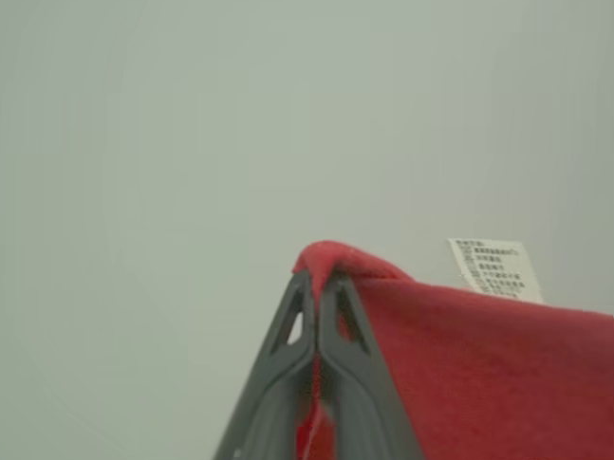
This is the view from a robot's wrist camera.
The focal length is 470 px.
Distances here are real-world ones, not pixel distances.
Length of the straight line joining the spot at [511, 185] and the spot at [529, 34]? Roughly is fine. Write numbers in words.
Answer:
one hundred sixty-two millimetres
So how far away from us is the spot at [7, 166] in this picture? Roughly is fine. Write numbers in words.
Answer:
two hundred eighty-four millimetres
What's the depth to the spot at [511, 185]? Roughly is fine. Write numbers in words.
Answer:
three hundred sixty-three millimetres
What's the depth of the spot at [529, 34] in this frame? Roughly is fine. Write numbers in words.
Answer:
four hundred twenty-seven millimetres
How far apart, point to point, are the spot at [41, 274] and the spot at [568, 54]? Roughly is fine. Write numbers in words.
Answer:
four hundred seventy-one millimetres
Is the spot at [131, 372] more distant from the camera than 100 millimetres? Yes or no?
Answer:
yes
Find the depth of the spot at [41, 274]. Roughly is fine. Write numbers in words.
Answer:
two hundred sixty millimetres
